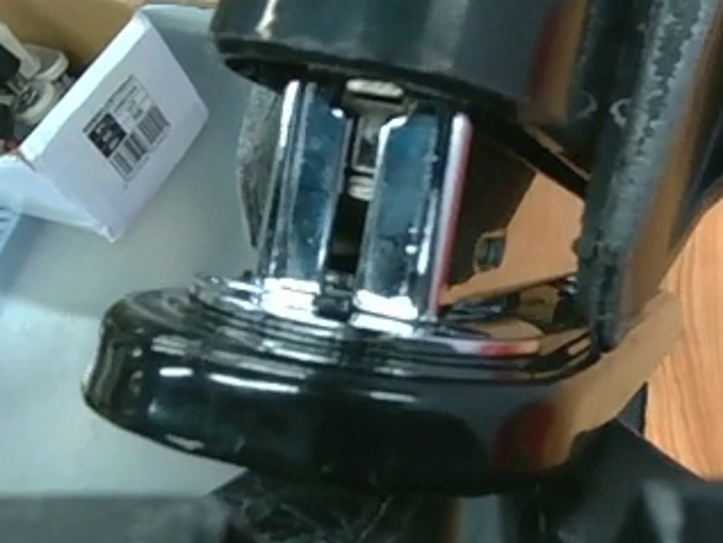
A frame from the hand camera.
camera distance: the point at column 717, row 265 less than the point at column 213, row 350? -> No
